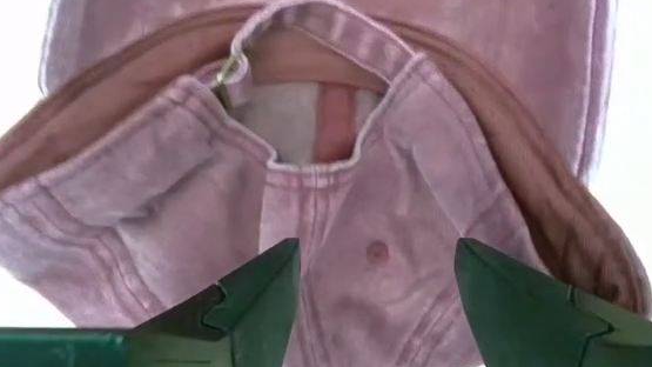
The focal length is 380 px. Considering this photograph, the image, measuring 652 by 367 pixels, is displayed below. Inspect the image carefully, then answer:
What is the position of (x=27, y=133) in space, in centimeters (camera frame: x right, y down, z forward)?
(-10.3, -1.7, 13.3)

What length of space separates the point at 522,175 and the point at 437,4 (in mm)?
73

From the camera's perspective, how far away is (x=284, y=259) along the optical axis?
0.302 feet

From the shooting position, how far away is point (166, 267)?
0.143 metres

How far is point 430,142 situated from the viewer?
135 millimetres

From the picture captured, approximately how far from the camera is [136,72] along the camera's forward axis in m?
0.137

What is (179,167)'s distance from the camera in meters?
0.138

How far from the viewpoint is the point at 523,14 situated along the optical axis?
0.147 metres

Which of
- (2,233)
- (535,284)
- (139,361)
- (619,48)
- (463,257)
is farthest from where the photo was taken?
(619,48)

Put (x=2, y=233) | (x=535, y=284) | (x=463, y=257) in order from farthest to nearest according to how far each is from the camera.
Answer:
(x=2, y=233) → (x=463, y=257) → (x=535, y=284)

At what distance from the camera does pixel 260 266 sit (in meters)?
0.085

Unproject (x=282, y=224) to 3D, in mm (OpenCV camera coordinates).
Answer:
(-16, 15, 143)

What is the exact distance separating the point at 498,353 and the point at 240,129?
106 millimetres

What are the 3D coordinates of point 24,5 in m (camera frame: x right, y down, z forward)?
(-0.123, -0.072, 0.156)

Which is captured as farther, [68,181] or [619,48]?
[619,48]

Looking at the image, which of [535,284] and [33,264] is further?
[33,264]

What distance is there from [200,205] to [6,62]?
102mm

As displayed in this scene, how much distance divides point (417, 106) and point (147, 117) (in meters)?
0.093

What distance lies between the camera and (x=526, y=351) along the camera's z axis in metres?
0.070

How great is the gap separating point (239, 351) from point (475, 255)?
0.057 metres

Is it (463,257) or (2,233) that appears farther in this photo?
(2,233)

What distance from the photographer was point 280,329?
9.1cm

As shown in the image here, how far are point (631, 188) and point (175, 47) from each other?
0.675 feet
